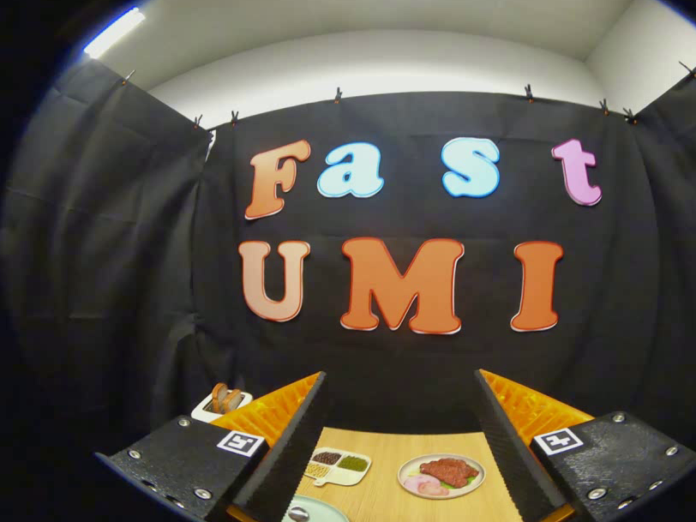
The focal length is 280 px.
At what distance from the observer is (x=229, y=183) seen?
1.114 meters

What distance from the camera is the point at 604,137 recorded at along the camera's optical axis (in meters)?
0.630

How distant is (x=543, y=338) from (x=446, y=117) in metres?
0.931

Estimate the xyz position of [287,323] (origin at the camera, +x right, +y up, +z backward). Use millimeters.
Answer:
(-210, -239, -917)

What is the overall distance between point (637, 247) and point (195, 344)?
168.8 centimetres

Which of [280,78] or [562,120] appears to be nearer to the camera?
[562,120]

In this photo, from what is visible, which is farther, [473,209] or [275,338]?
[275,338]

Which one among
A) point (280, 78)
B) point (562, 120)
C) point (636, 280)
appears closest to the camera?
point (636, 280)

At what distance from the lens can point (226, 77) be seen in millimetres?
1451

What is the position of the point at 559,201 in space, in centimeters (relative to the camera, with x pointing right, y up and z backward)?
(65.6, 22.0, -68.6)

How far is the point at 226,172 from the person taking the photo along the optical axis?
113.4 cm

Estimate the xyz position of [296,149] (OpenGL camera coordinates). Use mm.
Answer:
(-226, 504, -1037)

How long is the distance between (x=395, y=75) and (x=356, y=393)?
4.984 ft

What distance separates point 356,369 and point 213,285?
664 mm

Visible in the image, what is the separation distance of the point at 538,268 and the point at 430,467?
2.292 ft

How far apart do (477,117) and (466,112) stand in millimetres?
50

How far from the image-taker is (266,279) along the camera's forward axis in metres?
0.963

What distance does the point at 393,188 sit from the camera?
864 millimetres

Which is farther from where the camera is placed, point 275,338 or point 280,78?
point 280,78

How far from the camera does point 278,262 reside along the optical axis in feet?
3.129

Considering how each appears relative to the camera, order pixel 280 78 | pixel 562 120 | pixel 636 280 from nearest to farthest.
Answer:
1. pixel 636 280
2. pixel 562 120
3. pixel 280 78

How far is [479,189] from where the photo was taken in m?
0.774

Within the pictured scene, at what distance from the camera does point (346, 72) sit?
45.03 inches
